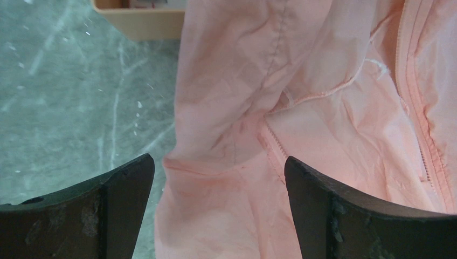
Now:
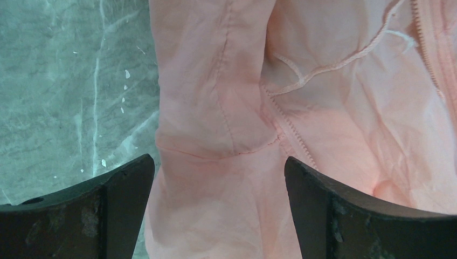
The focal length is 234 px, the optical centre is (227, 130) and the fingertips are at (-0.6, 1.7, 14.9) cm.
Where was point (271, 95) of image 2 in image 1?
[264, 115]
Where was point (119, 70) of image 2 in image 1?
[133, 102]
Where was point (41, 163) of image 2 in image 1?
[69, 179]
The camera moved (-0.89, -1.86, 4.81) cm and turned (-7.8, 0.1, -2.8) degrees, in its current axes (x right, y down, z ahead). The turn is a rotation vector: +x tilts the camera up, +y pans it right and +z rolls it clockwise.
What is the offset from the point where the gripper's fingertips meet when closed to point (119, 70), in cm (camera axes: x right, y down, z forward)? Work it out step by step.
Same point in image 1: (133, 102)
Lens distortion: small
Without the rotation = (133, 102) rotated by (7.8, -0.1, 2.8) degrees = (132, 64)
Parallax in x = 132 - 119 = 13 px
Pixels from centre = 132 - 227 = -95 px
Depth = (focal length * move right - pixels from centre * move ahead) / parallax = (234 * (-0.89) - (-95) * 4.81) / 13 = (-208.26 - (-456.95)) / 13 = 248.69 / 13 = 19.1 cm
Right of the camera ≈ -9.0 cm
Down from the camera ≈ -5.0 cm
Offset = (right, down, depth) - fingertips = (-9.0, -5.0, 19.1) - (-0.6, 1.7, 14.9) = (-8.4, -6.7, 4.2) cm
Between the fingers? no
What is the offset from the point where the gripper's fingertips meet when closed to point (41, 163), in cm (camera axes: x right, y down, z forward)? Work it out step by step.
Same point in image 1: (69, 179)
Lens distortion: small
Without the rotation = (69, 179) rotated by (7.8, -0.1, 2.8) degrees = (70, 139)
Parallax in x = 70 - 41 = 29 px
Pixels from centre = 70 - 227 = -157 px
Depth = (focal length * move right - pixels from centre * move ahead) / parallax = (234 * (-0.89) - (-157) * 4.81) / 29 = (-208.26 - (-755.17)) / 29 = 546.91 / 29 = 18.9 cm
Right of the camera ≈ -15.3 cm
Down from the camera ≈ 2.7 cm
Offset = (right, down, depth) - fingertips = (-15.3, 2.7, 18.9) - (-0.6, 1.7, 14.9) = (-14.7, 1.0, 4.0) cm
Between the fingers? no
